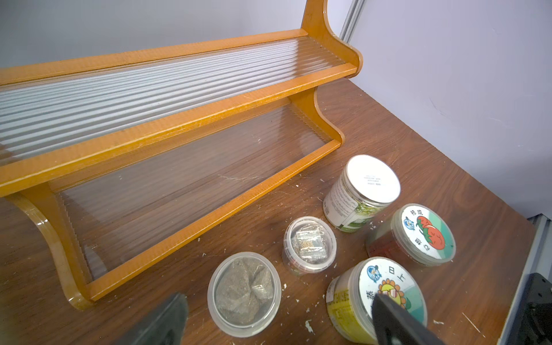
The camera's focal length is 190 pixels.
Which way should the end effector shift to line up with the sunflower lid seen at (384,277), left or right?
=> right
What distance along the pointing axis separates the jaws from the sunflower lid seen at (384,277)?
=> around 9.3 centimetres
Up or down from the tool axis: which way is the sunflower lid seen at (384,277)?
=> down
